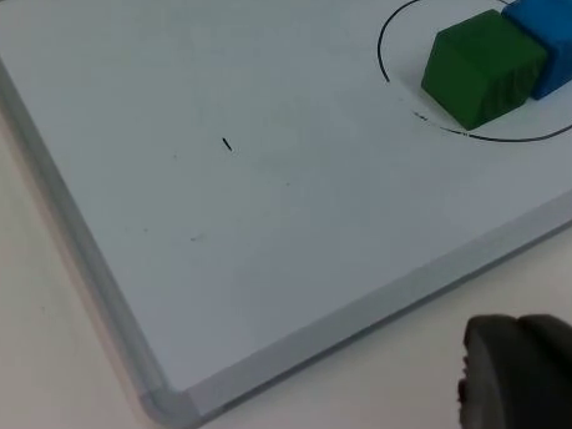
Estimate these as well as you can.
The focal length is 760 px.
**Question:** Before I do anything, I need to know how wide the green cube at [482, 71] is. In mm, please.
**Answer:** It's about 74 mm across.

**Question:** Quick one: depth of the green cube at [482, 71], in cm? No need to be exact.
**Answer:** Depth: 47 cm.

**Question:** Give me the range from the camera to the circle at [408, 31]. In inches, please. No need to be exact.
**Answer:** 23 in, roughly.

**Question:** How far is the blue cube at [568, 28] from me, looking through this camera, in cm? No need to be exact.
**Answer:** Its depth is about 49 cm.

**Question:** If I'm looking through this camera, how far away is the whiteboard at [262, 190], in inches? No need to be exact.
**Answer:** 19 in or so.

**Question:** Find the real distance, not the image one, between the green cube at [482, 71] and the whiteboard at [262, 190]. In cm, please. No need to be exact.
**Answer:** I'd say 15 cm.

